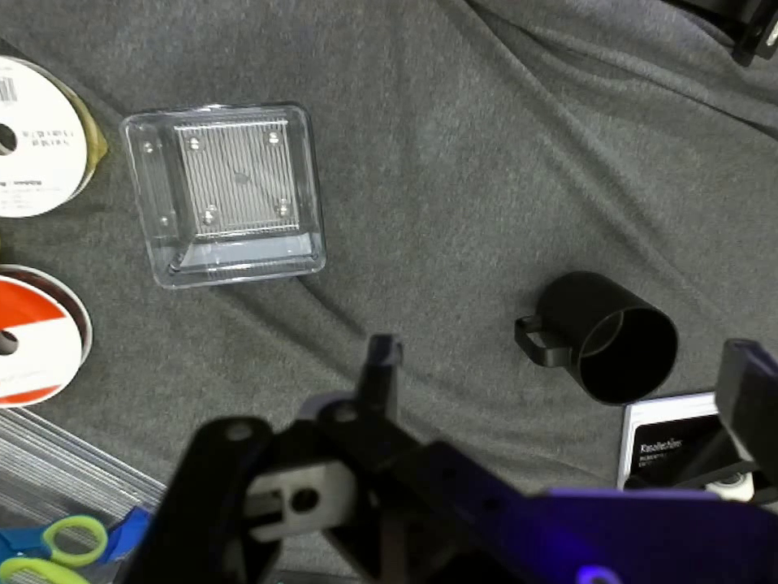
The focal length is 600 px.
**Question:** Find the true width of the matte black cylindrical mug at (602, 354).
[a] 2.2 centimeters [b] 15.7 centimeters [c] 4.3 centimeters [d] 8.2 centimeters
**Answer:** [d] 8.2 centimeters

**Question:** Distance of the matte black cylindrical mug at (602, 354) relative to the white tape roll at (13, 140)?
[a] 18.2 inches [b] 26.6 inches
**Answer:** [a] 18.2 inches

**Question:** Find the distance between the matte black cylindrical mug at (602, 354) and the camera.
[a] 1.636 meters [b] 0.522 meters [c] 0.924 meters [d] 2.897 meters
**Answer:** [b] 0.522 meters

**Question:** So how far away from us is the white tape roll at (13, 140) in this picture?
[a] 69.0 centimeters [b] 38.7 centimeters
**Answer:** [b] 38.7 centimeters

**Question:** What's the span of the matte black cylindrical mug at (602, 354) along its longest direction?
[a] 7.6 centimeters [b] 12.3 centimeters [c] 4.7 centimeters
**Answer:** [b] 12.3 centimeters

